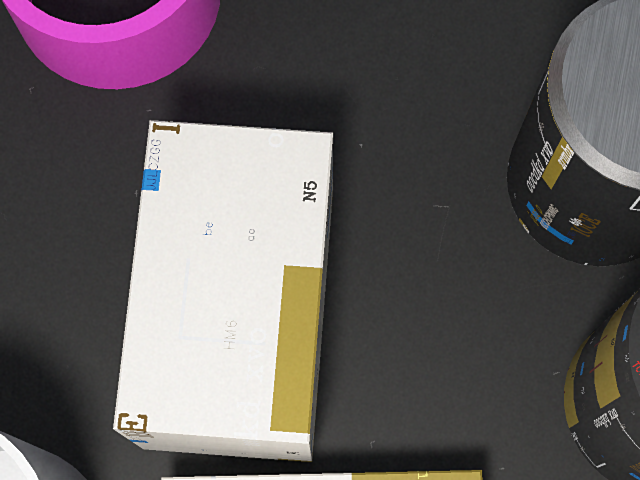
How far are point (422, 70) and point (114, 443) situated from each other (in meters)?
0.204

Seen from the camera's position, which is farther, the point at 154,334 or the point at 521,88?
the point at 521,88

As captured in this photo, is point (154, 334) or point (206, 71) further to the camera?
point (206, 71)

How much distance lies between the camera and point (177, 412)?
42.4 cm

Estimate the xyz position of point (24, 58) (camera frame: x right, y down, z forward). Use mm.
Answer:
(-129, -79, 538)

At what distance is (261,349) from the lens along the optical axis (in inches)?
16.93

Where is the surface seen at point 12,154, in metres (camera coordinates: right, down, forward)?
(-0.131, -0.036, 0.526)

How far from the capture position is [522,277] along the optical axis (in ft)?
1.673

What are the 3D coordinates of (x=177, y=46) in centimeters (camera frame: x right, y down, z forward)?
(-6.0, -8.1, 51.7)

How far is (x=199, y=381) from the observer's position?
16.82 inches

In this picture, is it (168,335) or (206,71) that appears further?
(206,71)

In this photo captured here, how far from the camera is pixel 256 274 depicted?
43.7cm

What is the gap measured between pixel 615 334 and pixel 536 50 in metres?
0.172

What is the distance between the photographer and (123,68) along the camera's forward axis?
1.684 ft

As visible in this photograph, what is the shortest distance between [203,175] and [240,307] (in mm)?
51

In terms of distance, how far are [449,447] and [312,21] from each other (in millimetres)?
193

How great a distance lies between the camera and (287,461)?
49.1 cm

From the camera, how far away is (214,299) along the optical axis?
43.5 cm

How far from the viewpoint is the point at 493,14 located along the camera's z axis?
0.541 metres

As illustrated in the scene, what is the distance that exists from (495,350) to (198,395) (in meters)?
0.137

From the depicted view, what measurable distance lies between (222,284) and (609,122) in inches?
5.66
